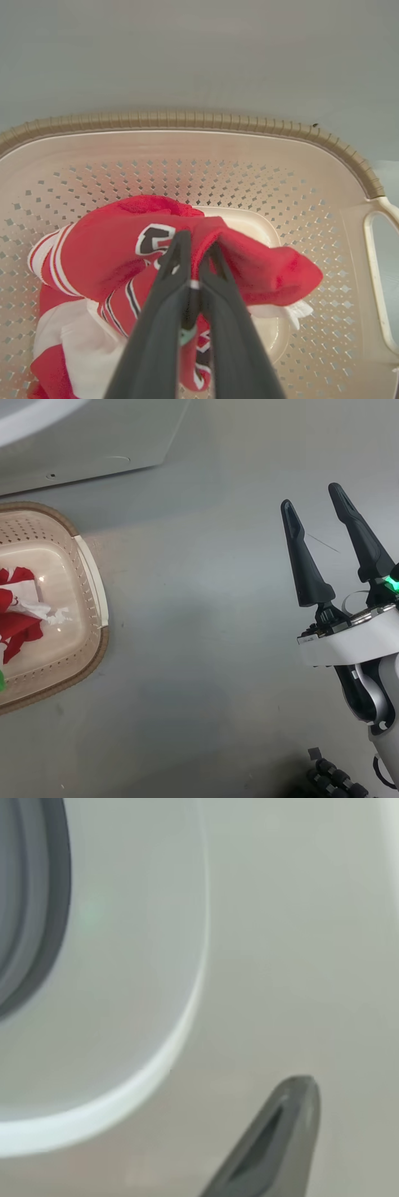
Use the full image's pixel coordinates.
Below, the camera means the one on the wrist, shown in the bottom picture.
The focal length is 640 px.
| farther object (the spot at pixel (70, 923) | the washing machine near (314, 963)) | spot at pixel (70, 923) |
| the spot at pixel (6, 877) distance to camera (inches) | 11 |
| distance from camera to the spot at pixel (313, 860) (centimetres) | 21 |
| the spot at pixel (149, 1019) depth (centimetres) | 32 |
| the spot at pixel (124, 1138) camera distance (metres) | 0.36 |
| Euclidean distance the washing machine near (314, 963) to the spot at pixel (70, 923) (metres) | 0.11 |
